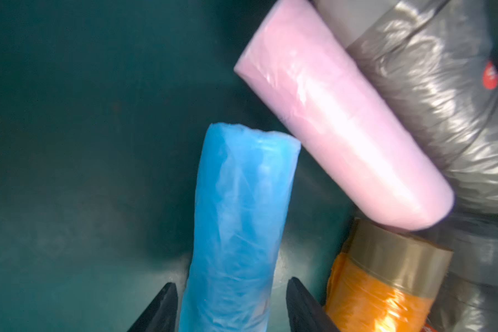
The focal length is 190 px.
The lateral and vertical move bringing the gripper in line with the blue roll located at column 248, row 164 is 0.7 centimeters to the right and 5.9 centimeters up.
Projected onto the approach axis, the distance from the fingertips to the blue roll located at column 248, row 164 comes to 0.6 centimeters.
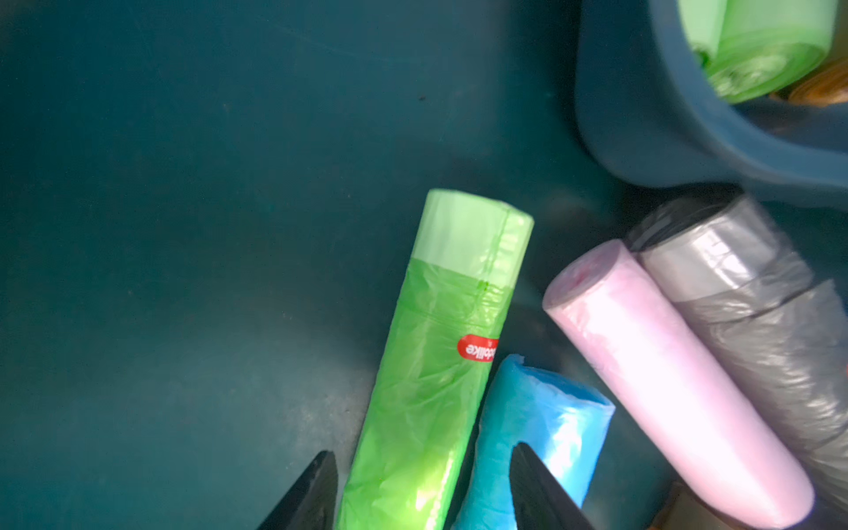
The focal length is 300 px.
The lateral and vertical move bringing the gripper in line with the labelled green roll located at column 699, row 19 is 9.6 centimeters to the right and 11.8 centimeters up.
Projected onto the approach axis, the distance from the fingertips to the red oval label located at column 475, row 348 comes to 2.2 centimeters.
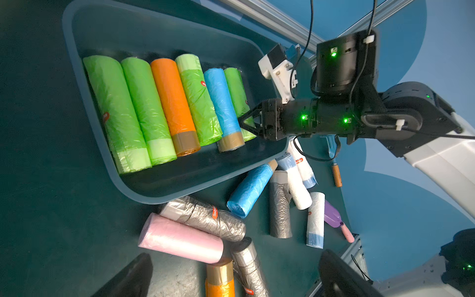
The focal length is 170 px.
The lateral and vertical move bringing the gripper in line with the labelled green roll located at column 137, row 70 is 14.1 centimeters to the left and 8.7 centimeters up.
Projected onto the approach axis, the distance from the fingertips to the bright green roll located at column 231, row 72 comes to 32.0 centimeters.
